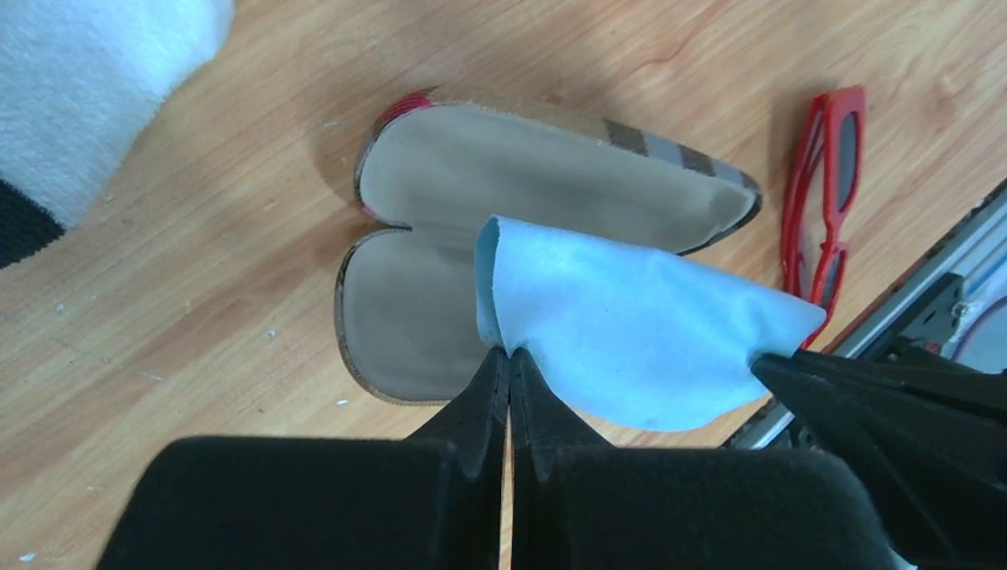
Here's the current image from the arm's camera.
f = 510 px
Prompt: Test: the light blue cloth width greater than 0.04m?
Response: Yes

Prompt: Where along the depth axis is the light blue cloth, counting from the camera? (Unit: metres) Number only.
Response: 0.178

